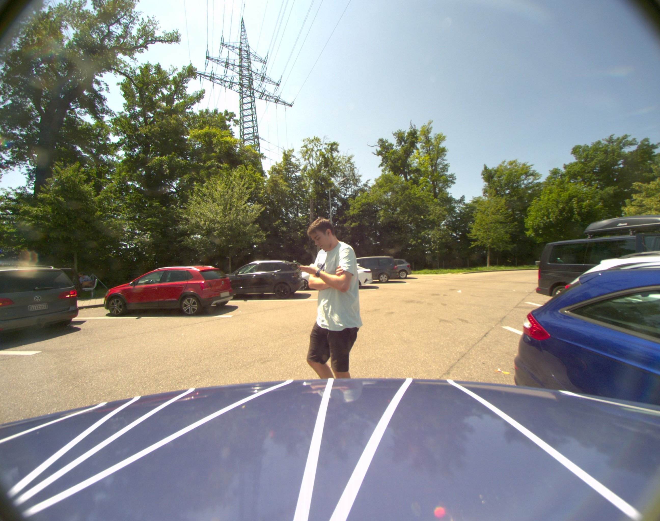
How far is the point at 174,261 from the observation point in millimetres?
20261

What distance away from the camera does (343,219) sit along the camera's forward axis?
27.2 m

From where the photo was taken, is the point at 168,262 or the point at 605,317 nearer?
the point at 605,317

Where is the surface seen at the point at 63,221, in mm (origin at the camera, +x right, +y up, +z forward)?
(-12834, 2002, 11099)

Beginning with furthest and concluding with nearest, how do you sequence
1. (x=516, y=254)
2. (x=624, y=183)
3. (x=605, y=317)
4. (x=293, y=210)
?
1. (x=624, y=183)
2. (x=516, y=254)
3. (x=293, y=210)
4. (x=605, y=317)

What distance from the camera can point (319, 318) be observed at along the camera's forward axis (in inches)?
76.2

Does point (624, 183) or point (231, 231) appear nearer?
point (231, 231)

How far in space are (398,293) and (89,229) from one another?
1576cm

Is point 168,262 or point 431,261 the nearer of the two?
point 168,262

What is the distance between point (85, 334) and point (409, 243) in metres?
25.2

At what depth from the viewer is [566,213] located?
78.4 feet

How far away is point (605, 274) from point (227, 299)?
868 cm

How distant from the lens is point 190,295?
679cm

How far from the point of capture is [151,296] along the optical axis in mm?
6923

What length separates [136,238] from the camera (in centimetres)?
2107

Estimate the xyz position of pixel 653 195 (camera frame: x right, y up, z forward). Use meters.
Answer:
(19.62, 4.10, 14.12)

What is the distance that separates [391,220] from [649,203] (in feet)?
57.1

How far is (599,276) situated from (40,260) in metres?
27.0

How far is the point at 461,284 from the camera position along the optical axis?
14.0m

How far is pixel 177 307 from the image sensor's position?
268 inches

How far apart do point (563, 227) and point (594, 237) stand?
25369 mm

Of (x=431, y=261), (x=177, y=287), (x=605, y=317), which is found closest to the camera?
(x=605, y=317)

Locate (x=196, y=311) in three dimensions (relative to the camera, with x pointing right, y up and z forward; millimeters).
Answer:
(-3908, -1402, 6739)
